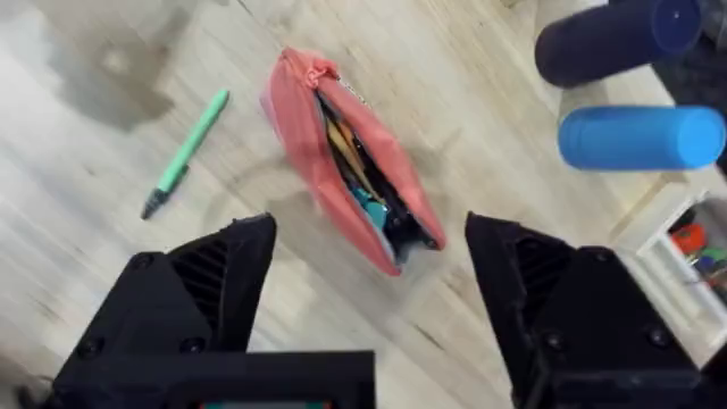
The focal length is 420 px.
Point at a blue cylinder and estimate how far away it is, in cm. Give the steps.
Position in the image: (636, 135)
Edges: (642, 106), (642, 170)
Size in the image = 170 − 106 = 64 px
True size ≈ 6.2 cm
Distance = focal length × true size / size in the image = 420 × 6.2 / 64 = 40.7 cm
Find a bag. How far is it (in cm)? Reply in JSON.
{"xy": [353, 170], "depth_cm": 40.7}
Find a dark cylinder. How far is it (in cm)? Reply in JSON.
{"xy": [615, 41], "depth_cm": 37.4}
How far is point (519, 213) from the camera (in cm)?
48.8
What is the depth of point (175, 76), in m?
0.39
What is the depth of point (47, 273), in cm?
39.2
